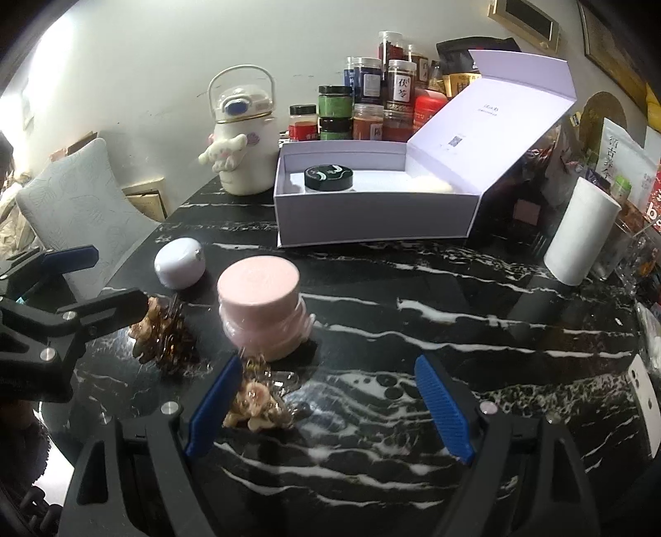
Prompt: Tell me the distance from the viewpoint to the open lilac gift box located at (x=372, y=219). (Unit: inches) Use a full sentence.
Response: The camera sees the open lilac gift box located at (x=372, y=219) at a depth of 9.7 inches.

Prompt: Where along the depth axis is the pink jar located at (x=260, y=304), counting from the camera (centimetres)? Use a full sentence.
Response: From the lens, the pink jar located at (x=260, y=304) is about 13.1 centimetres away.

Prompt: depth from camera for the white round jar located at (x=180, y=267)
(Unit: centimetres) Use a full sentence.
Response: The camera is separated from the white round jar located at (x=180, y=267) by 19.4 centimetres.

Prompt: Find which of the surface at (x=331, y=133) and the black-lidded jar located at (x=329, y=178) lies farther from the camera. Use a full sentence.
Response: Looking at the surface at (x=331, y=133) and the black-lidded jar located at (x=329, y=178), the one further back is the surface at (x=331, y=133).

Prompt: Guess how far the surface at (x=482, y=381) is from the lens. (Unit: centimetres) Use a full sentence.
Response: From where the picture was taken, the surface at (x=482, y=381) is about 15.0 centimetres away.

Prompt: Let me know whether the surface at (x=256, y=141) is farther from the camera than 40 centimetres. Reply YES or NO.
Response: NO

